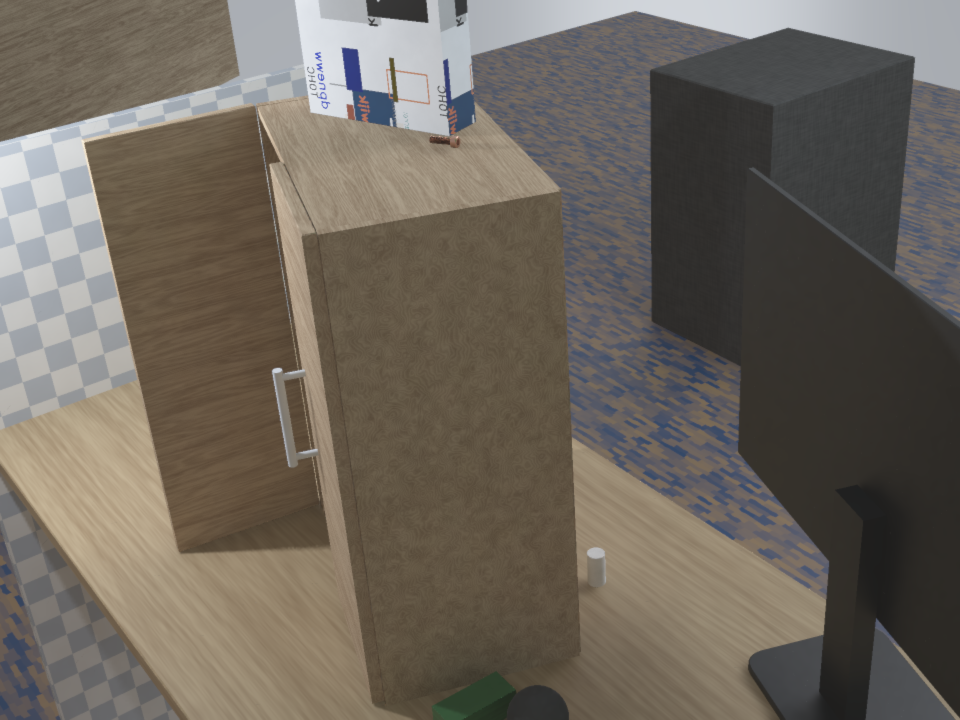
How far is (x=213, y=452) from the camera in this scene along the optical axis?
1686 millimetres

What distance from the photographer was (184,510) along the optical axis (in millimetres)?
1702

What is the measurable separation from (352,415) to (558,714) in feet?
1.276

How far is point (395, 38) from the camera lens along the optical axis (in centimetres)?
135.6

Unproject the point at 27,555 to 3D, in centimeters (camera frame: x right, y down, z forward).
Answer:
(-75.9, 32.8, 215.5)

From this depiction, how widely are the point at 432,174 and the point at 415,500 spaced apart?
1.099 feet

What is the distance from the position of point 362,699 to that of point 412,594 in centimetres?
16.4

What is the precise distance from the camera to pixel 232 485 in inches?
67.72

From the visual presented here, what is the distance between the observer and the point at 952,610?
3.784 ft

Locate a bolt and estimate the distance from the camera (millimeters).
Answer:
(446, 140), 1341 millimeters

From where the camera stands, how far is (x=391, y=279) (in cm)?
120.9

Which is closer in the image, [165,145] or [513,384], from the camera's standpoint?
[513,384]

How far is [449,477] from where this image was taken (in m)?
1.331

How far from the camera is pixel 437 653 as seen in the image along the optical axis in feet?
4.713

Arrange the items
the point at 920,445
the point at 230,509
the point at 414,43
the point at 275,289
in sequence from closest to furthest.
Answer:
the point at 920,445, the point at 414,43, the point at 275,289, the point at 230,509

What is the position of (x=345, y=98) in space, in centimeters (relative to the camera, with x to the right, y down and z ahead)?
(-15.0, -29.2, 143.6)

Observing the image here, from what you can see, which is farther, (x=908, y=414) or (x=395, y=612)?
(x=395, y=612)

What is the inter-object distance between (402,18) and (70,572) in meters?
1.297
